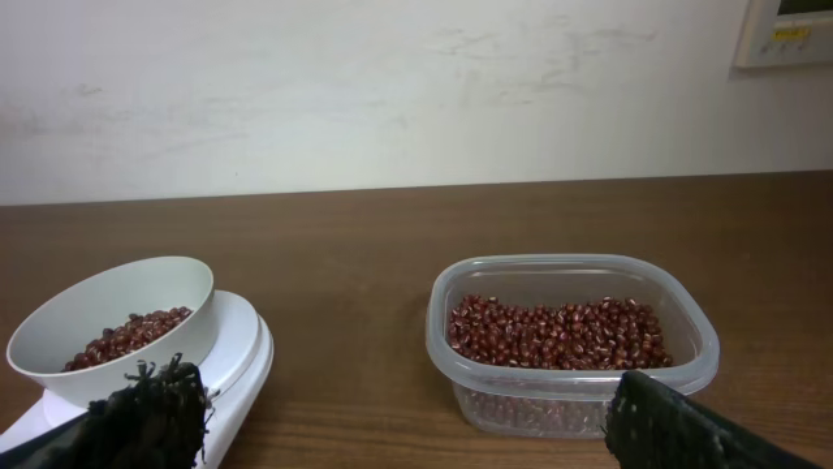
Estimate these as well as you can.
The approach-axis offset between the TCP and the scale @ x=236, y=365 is 0.156 metres.
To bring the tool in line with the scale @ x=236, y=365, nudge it left.
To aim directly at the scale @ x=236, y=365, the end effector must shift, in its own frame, down.
